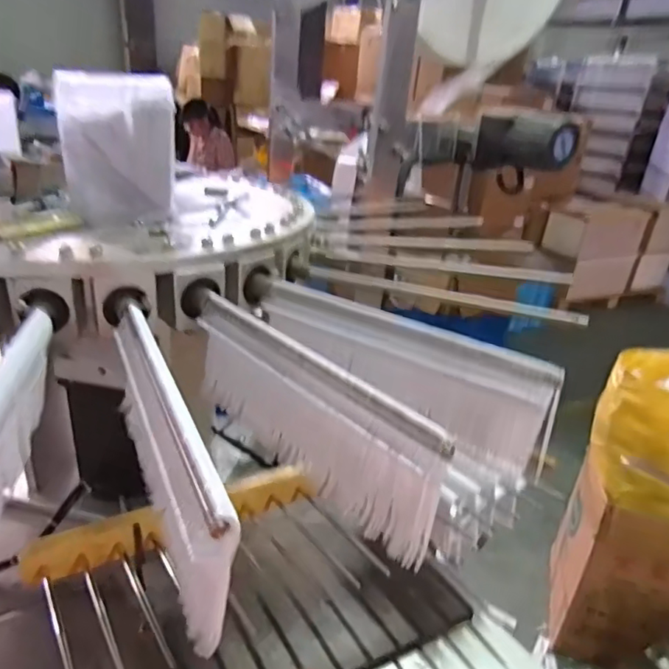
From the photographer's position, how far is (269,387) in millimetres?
347

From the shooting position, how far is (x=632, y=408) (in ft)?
4.736

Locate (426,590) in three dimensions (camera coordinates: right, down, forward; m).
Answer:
(0.090, 0.252, 0.550)

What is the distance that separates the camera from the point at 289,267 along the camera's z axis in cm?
47.6

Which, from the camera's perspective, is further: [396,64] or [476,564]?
[476,564]

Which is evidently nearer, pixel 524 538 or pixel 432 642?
pixel 432 642

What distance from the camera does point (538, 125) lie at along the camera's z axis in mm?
814

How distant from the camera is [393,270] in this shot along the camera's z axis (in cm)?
94.9

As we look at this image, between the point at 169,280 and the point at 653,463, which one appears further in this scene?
the point at 653,463

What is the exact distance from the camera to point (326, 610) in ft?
1.724

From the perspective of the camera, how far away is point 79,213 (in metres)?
0.437

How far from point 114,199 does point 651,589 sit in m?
1.673

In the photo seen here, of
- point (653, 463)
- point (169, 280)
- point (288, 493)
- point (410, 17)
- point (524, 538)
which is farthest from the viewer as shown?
point (524, 538)

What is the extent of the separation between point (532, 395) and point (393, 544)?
12.3cm

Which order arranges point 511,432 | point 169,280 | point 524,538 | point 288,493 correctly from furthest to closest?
point 524,538 > point 288,493 > point 169,280 > point 511,432

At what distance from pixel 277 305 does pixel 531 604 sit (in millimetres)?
1949

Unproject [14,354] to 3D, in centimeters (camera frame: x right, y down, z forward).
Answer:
(-17.1, 1.1, 29.0)

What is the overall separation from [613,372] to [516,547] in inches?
32.81

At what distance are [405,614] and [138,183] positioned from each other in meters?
0.459

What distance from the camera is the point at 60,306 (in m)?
0.358

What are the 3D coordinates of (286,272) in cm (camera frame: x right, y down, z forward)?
(-4.1, -5.0, 47.5)

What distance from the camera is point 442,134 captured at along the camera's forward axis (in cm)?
94.8

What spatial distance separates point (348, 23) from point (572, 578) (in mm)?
1507
